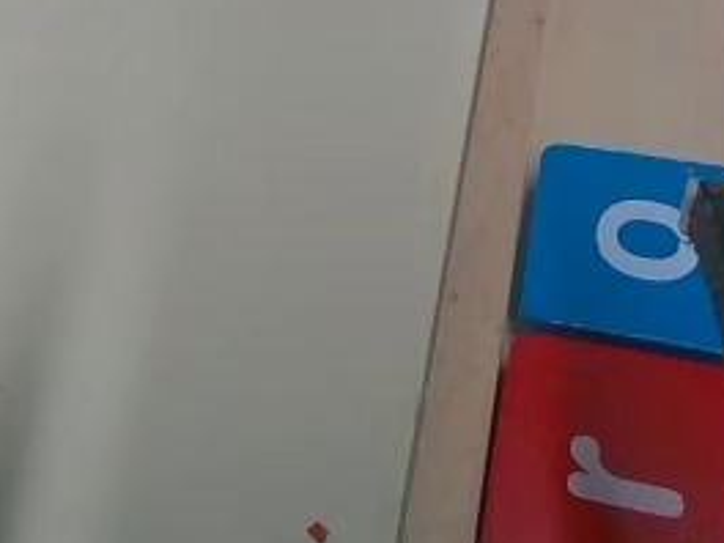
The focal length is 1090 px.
The range offset of the point at 248,97 beyond the point at 335,440 is 3.1 cm.
Between the point at 272,462 and the point at 407,83, the one closer to the camera is the point at 272,462.
Seen from the camera, the point at 12,133 lies at a depth of 17.7 cm.
Looking through the camera, the point at 415,344 is about 15.2 cm away.
The distance of the point at 415,344 from the point at 12,133 is about 7.8 cm.
In this image, the depth of the point at 308,6 is roughly 18.7 cm.
